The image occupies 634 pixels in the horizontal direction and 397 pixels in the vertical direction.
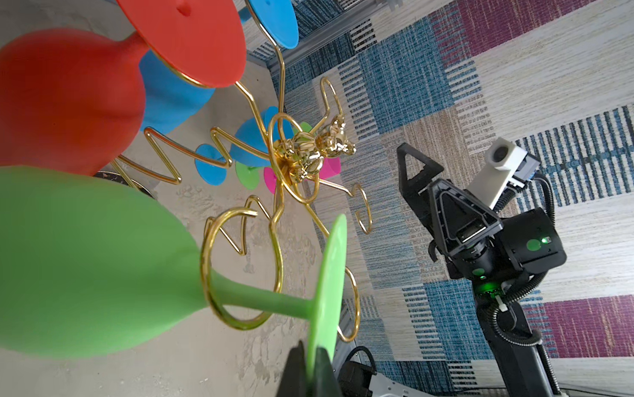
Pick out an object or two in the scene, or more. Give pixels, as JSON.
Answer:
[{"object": "green wine glass", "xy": [48, 263]}]

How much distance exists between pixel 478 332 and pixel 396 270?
24.8 cm

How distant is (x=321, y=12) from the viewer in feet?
2.434

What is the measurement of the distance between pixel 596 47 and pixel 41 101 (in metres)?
0.864

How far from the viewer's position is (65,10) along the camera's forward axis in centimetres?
38.2

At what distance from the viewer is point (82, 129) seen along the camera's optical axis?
167 millimetres

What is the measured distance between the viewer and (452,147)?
2.378 feet

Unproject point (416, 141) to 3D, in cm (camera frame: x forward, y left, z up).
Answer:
(76.1, -26.0, 14.1)

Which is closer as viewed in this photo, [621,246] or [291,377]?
[291,377]

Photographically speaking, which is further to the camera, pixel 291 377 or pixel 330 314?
pixel 330 314

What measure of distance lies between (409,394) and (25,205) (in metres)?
0.610

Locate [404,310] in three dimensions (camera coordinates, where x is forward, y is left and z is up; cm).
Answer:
(84.0, -25.2, -30.5)

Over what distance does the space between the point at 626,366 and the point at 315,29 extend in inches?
41.21

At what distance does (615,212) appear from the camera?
1.998 feet

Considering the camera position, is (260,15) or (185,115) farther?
(185,115)

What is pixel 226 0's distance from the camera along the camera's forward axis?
0.528 feet

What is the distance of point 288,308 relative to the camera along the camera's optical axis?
101mm

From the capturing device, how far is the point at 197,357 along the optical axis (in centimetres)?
42.5
